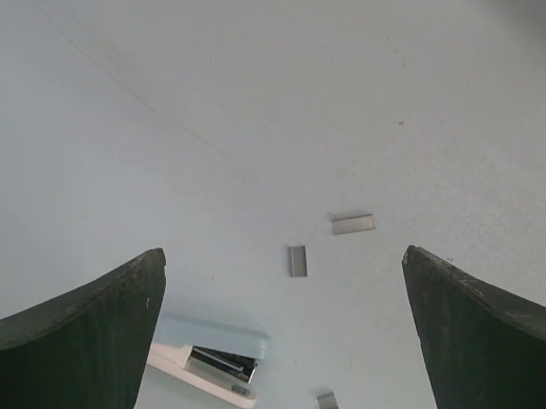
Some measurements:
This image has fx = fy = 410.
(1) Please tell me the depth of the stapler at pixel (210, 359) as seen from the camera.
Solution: 12.4 inches
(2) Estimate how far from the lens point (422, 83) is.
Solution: 14.2 inches
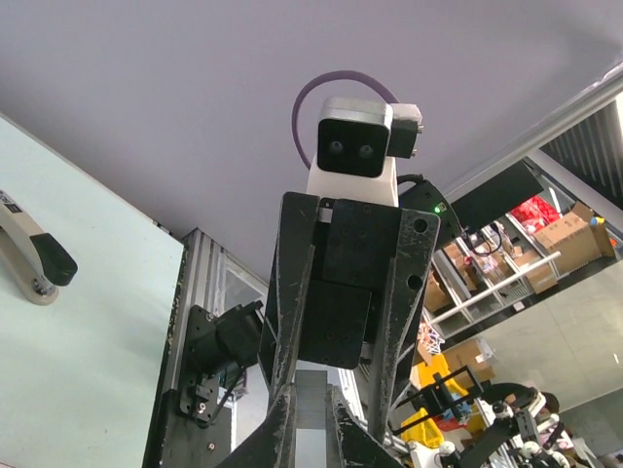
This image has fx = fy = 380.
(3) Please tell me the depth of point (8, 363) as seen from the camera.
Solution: 13.6 inches
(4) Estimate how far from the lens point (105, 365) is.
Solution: 16.5 inches
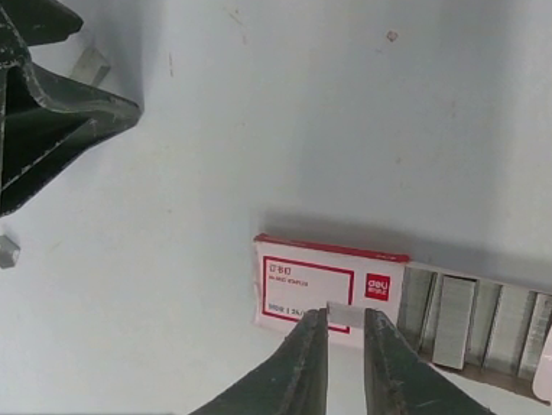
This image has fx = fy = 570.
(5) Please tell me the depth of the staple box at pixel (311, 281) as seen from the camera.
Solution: 9.1 inches
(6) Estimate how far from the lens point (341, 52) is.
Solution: 8.8 inches
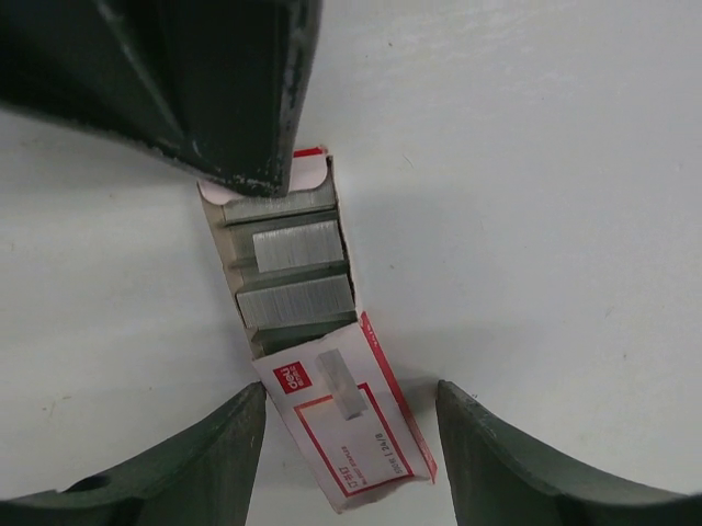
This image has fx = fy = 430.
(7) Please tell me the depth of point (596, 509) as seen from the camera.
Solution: 2.0 inches
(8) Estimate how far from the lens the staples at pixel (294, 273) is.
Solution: 4.8 inches
